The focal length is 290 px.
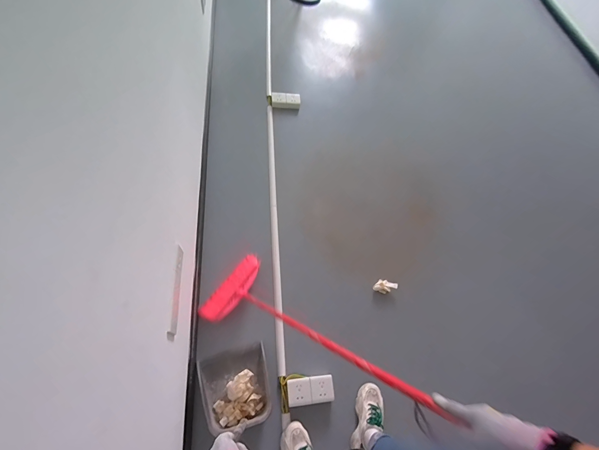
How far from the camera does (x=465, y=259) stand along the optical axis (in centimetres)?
175.2

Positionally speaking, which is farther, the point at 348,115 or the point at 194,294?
the point at 348,115

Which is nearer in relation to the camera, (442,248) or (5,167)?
(5,167)

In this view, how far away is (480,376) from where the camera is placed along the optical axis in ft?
5.410

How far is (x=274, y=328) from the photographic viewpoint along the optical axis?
3.925 feet

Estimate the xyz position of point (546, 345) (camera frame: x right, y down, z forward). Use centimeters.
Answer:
(135.4, 66.1, 157.2)

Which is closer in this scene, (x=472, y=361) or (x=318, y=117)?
(x=472, y=361)

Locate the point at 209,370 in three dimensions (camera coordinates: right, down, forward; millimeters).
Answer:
(-343, 556, 1095)

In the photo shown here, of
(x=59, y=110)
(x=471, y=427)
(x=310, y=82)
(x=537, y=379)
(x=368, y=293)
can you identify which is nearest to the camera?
(x=471, y=427)

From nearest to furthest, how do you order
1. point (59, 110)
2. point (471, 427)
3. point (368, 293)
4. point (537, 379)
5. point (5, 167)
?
point (471, 427)
point (5, 167)
point (59, 110)
point (368, 293)
point (537, 379)

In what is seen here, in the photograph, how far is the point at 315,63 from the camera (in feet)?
6.556

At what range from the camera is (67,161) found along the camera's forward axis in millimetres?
1043

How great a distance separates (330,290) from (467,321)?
956 millimetres

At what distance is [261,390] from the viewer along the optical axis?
3.570ft

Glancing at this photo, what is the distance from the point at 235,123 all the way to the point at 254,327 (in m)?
1.255

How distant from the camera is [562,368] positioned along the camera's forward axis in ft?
5.024

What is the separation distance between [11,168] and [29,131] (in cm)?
14.7

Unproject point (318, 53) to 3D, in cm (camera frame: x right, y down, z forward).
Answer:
(13.1, -119.4, 199.4)

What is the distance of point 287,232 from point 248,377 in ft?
2.149

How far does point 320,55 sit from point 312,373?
1.973 meters

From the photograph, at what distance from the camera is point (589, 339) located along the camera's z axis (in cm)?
149.0

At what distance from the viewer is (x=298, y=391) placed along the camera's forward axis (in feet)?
3.532

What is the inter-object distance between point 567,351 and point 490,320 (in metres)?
0.362
